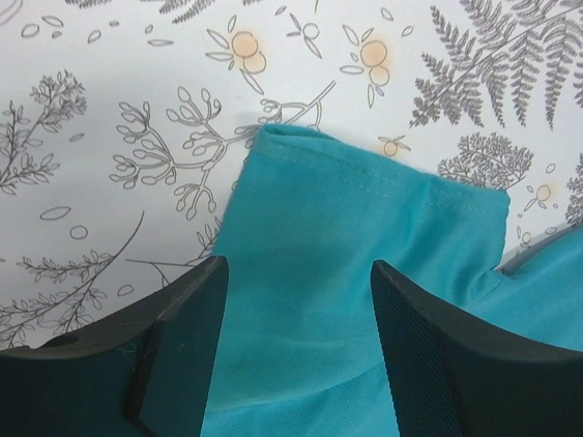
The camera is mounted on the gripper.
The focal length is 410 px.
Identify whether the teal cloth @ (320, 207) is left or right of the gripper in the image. Right.
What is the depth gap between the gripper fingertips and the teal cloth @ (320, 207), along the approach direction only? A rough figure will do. Approx. 4 cm.
